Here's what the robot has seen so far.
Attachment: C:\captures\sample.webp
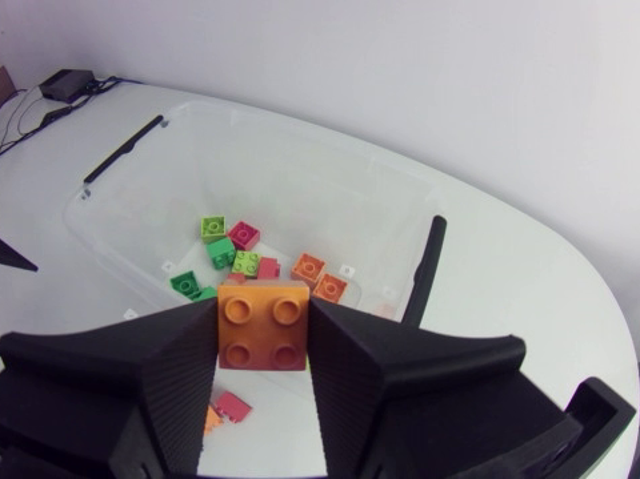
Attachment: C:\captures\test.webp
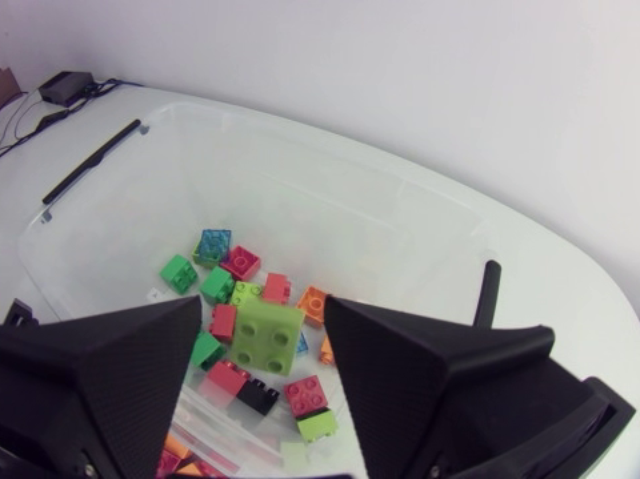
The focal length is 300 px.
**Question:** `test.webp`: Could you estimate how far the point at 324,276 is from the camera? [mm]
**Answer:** about 291 mm

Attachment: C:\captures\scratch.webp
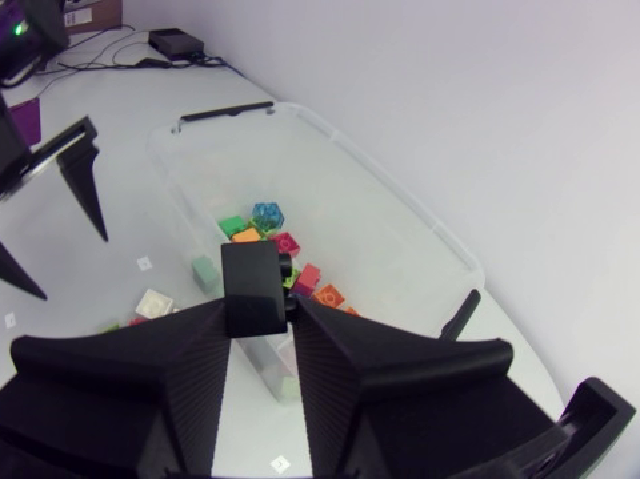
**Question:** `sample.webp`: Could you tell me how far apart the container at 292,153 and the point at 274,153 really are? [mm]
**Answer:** about 21 mm

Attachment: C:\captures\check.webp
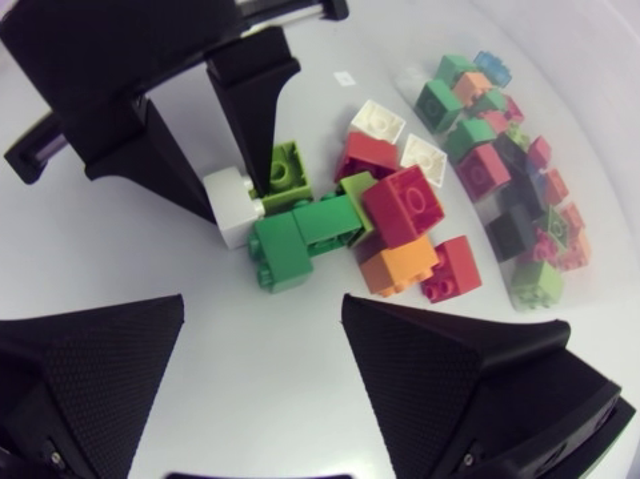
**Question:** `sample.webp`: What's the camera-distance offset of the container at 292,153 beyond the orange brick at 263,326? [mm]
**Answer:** about 179 mm

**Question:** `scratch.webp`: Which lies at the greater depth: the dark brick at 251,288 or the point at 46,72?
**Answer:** the point at 46,72

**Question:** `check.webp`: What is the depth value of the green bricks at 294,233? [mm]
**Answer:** about 144 mm

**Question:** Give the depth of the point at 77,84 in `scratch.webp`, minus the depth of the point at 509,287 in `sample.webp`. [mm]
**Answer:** 125 mm

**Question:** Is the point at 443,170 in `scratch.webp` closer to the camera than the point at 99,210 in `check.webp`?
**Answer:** nope

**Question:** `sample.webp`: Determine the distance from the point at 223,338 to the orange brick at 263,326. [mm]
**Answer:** about 14 mm

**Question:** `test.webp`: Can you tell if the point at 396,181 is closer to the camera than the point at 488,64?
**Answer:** yep

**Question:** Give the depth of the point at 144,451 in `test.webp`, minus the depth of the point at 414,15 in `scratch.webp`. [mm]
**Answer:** -352 mm

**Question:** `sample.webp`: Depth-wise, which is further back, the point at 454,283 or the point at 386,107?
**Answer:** the point at 386,107

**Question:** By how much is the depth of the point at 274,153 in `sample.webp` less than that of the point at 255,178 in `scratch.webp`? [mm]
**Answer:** 75 mm

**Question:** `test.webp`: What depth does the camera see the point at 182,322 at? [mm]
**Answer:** about 87 mm

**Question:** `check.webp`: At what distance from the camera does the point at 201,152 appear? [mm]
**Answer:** about 182 mm

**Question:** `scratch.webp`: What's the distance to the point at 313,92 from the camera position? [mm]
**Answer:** about 641 mm

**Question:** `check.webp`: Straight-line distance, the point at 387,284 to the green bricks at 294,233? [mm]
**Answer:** about 55 mm

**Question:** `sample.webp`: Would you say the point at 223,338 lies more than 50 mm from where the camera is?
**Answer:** yep

